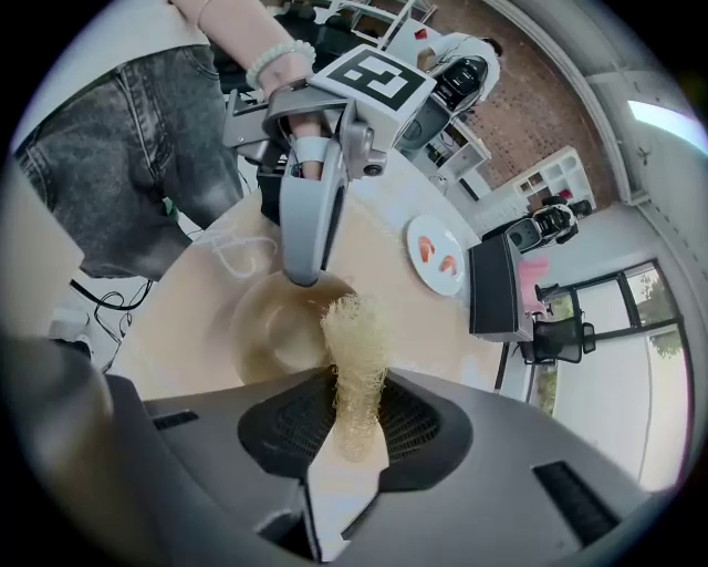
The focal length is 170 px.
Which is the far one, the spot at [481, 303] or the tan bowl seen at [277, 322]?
The spot at [481, 303]

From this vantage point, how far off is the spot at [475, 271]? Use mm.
~327 mm

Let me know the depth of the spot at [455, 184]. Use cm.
~223.6 cm

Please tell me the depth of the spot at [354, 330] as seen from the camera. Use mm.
~93 mm

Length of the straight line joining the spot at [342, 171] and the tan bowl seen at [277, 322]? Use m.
~0.155 m

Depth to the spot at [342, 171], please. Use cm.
~11.4 cm

